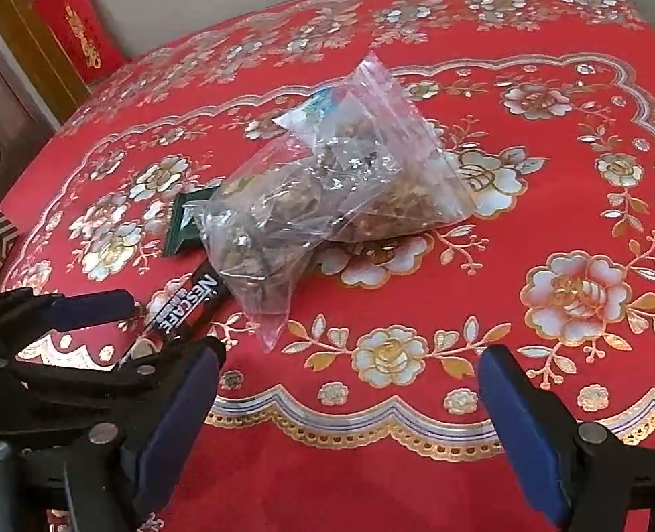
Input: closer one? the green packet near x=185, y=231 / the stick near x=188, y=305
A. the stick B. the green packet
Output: A
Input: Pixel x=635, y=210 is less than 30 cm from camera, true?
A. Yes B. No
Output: A
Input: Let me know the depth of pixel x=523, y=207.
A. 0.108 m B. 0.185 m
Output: B
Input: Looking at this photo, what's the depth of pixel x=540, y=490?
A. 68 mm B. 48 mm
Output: A
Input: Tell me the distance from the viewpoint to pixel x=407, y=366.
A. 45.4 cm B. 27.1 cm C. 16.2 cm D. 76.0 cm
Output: C
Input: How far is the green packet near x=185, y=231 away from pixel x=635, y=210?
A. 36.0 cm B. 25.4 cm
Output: B
